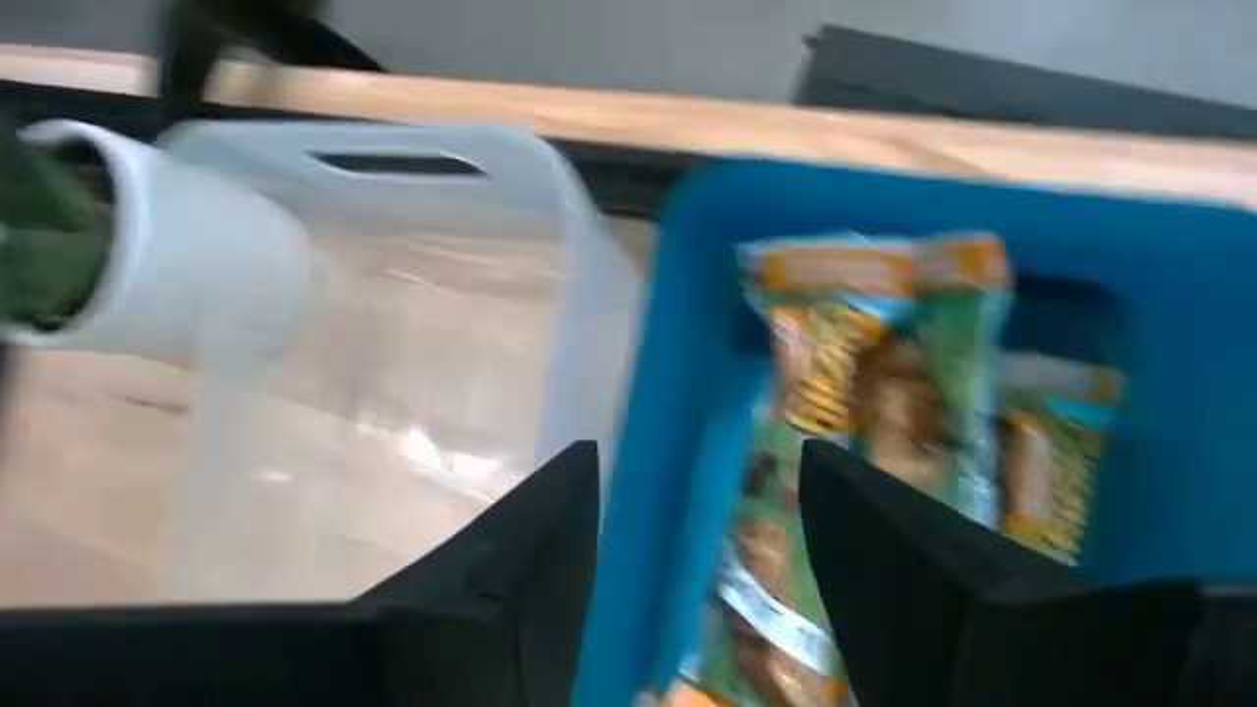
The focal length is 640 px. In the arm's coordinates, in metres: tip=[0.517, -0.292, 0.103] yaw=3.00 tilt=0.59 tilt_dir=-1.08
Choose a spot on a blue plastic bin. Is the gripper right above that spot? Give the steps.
Blue plastic bin: at (1163, 252)
Where the gripper would land: (755, 451)
Error right in the image ≈ 0.087 m
Error up in the image ≈ 0.043 m
Image right, in the arm's axes = (cos(yaw), sin(yaw)) = (cos(3.00), sin(3.00)) = (-0.990, 0.141)
Image up, in the arm's axes = (-sin(yaw), cos(yaw)) = (-0.141, -0.990)
Move = error right × image right + error up × image up = 0.087 × (-0.990, 0.141) + 0.043 × (-0.141, -0.990) = (-0.092, -0.030) m
Target = tip + move = (0.517, -0.292) + (-0.092, -0.030) = (0.425, -0.322) m
Length of the move = √((-0.092)² + (-0.030)²) = 0.097 m
Lined up (within 0.02 m)? 0.097 ≥ 0.02, so no
